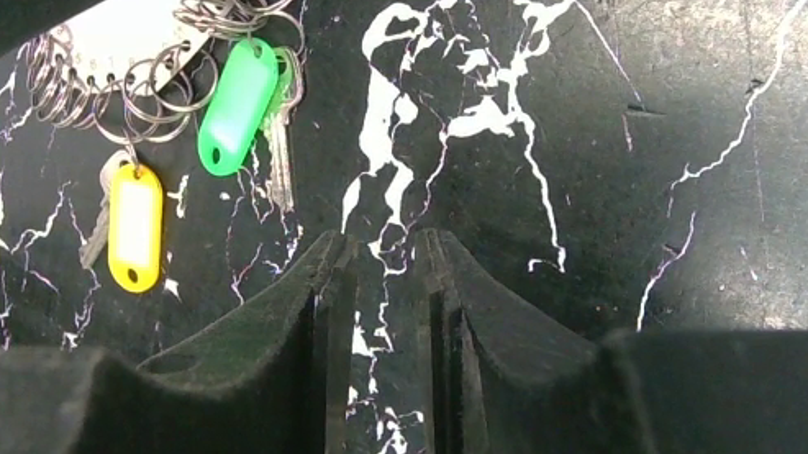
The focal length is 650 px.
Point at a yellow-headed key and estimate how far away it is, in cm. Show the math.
Position in the image: (133, 228)
Edges: (133, 292), (137, 163)
Apparent size = sqrt((137 - 133)**2 + (292 - 163)**2) = 129 px
Physical size ~ 4.8 cm
Depth = focal length * physical size / apparent size = 650 * 4.8 / 129 = 24.2 cm
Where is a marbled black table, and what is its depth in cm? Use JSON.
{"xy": [659, 4], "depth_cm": 16.3}
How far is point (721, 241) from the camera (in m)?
0.162
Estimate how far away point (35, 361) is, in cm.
3.3
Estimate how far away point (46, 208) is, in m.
0.257
